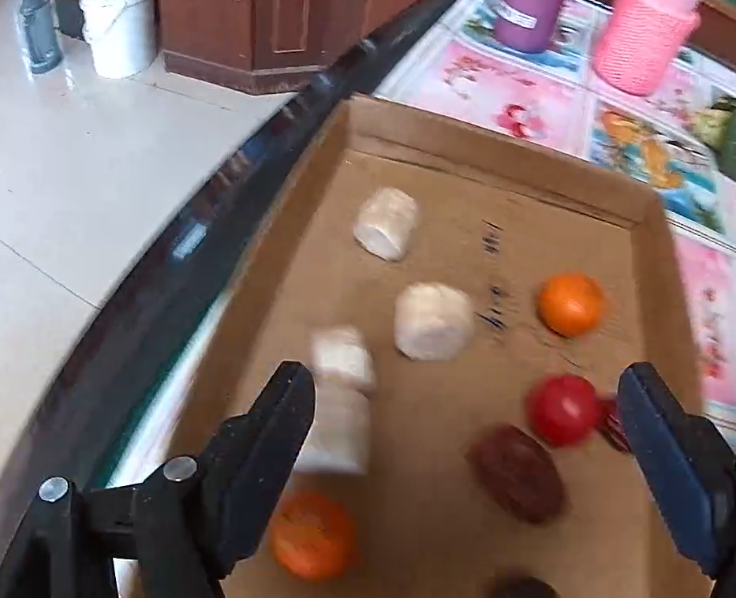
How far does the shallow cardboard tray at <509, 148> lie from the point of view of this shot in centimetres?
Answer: approx. 26.6 cm
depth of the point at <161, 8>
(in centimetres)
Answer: approx. 134.9 cm
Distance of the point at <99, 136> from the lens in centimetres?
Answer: approx. 135.2 cm
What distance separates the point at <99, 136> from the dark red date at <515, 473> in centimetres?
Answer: approx. 161.9 cm
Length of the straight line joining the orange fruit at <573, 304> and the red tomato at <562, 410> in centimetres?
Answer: approx. 5.7 cm
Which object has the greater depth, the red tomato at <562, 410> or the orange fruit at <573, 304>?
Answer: the orange fruit
